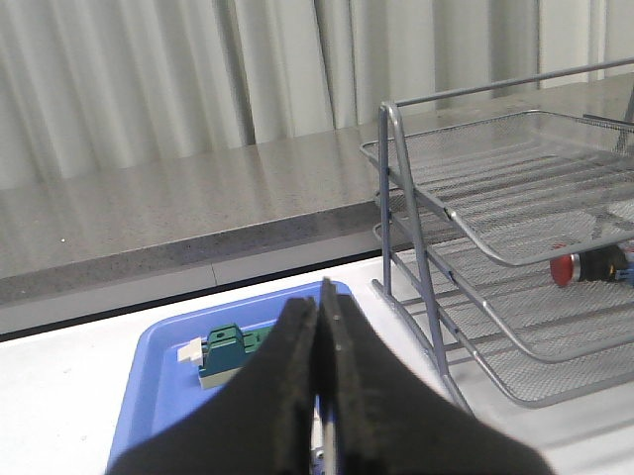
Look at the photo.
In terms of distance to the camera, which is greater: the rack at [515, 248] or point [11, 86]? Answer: Point [11, 86].
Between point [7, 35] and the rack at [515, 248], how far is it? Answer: Around 48.5 inches.
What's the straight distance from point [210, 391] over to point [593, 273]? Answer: Around 15.2 inches.
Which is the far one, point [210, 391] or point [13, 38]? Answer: Point [13, 38].
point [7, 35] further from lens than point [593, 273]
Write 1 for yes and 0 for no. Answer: 1
